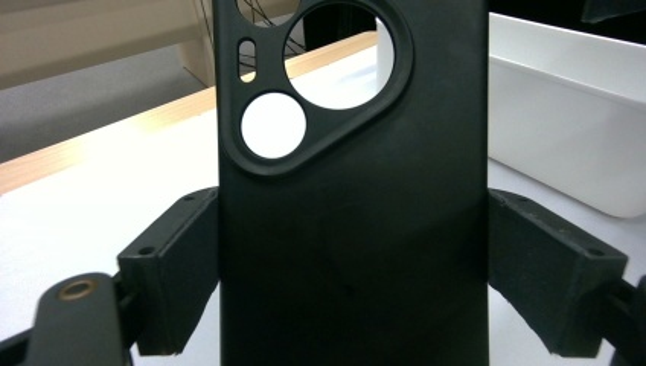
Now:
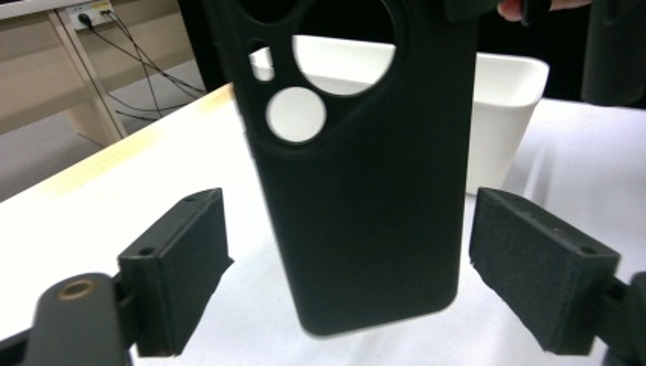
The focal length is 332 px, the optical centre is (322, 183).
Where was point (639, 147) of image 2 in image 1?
out of view
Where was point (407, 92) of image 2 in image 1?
moved
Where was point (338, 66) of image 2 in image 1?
hidden
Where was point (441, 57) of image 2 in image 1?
moved
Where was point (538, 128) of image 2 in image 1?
out of view
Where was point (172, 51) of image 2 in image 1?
[281, 0]
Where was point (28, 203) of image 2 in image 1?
[152, 121]
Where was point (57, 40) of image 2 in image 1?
out of view
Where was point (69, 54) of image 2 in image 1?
out of view
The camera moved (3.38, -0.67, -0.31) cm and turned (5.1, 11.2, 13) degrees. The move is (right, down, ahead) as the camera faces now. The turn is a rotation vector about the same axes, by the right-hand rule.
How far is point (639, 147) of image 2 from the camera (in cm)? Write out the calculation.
In image 1: out of view, so can't triangulate
Estimated depth ≈ 35.0 cm
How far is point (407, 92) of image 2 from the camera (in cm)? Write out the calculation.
In image 1: it moved, so can't triangulate
Estimated depth ≈ 10.8 cm
